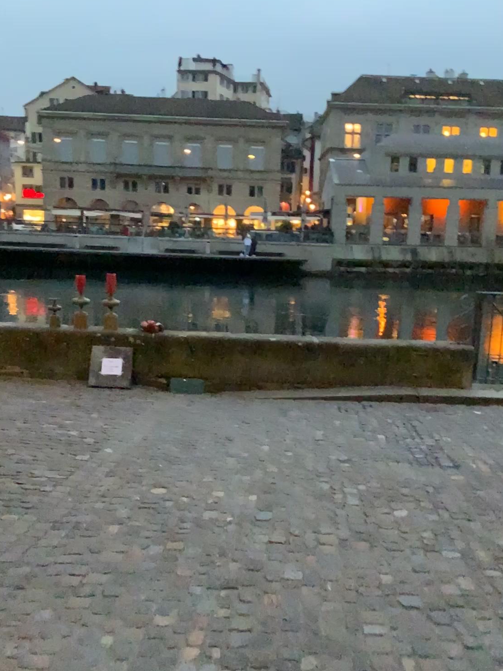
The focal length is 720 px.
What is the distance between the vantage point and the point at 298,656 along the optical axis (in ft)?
7.99

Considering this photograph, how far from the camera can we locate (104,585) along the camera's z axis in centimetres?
297

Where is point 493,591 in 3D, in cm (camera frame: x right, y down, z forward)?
(101, 108, 297)

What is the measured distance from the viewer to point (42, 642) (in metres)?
2.50

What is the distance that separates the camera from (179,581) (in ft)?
9.90

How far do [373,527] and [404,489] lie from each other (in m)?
0.71

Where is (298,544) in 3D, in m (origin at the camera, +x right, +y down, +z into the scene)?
(0.23, 1.02, 3.47)

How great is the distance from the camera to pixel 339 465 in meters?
4.84

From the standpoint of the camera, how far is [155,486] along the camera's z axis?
4365 millimetres

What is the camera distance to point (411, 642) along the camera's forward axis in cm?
255

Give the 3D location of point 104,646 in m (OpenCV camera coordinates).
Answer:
(-0.51, 1.09, 2.48)

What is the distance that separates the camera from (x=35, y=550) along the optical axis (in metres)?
3.33

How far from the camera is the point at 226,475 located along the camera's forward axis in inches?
181
